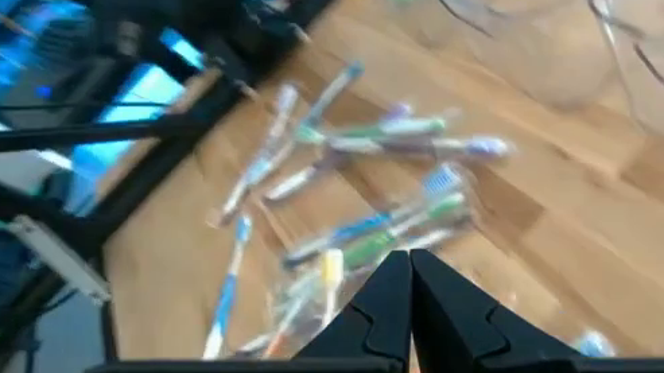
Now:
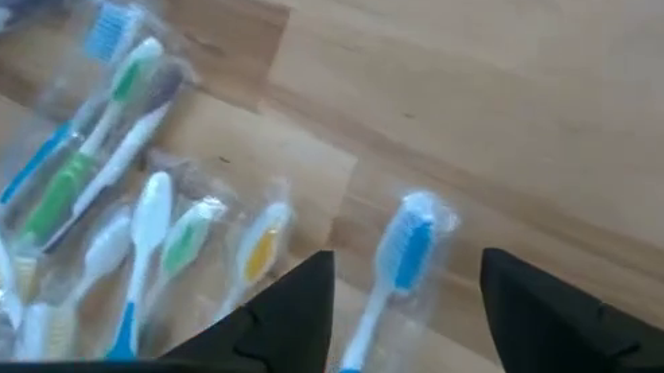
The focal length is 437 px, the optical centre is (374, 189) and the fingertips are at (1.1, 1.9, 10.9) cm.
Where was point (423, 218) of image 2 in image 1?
[596, 347]
